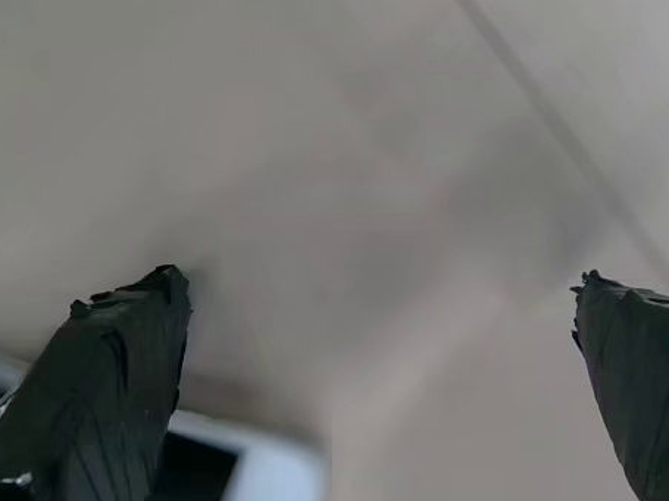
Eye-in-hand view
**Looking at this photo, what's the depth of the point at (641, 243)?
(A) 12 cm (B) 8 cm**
(A) 12 cm

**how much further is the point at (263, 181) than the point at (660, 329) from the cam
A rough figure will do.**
3 cm

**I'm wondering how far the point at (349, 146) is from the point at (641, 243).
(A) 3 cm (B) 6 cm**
(B) 6 cm

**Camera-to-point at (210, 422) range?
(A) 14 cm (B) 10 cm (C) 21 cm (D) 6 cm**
(B) 10 cm

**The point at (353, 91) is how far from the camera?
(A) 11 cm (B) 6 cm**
(A) 11 cm

